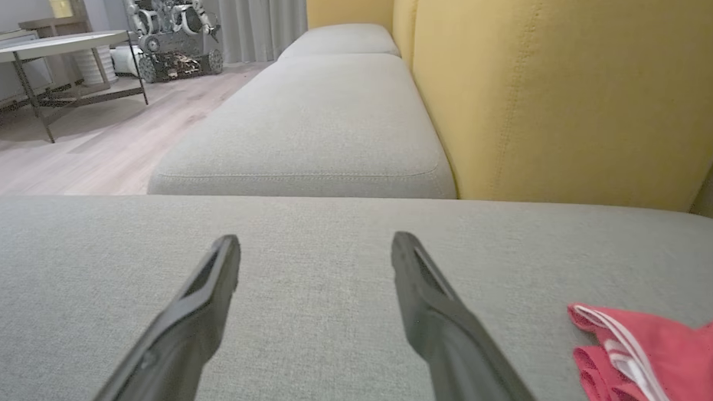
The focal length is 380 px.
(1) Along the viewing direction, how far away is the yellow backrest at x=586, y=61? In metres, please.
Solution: 0.484
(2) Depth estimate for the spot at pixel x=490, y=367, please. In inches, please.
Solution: 2.7
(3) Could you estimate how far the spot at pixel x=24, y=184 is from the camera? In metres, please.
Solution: 1.386
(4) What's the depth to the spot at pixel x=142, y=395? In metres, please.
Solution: 0.057
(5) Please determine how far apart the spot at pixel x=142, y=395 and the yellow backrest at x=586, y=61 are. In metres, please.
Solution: 0.562
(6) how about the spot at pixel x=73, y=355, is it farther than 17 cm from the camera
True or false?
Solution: true
